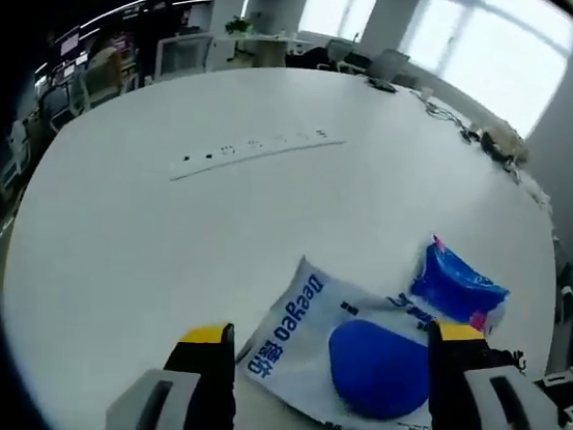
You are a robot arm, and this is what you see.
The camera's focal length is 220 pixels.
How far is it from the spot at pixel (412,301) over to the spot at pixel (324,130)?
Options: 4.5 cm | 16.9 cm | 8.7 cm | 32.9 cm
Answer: 32.9 cm
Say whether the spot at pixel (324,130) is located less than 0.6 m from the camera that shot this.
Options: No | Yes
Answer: Yes
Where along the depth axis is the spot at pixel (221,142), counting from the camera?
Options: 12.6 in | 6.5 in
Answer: 12.6 in
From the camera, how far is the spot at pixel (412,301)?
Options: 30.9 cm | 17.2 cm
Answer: 17.2 cm
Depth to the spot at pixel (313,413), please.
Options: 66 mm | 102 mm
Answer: 102 mm
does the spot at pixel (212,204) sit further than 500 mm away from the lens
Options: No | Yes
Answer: No
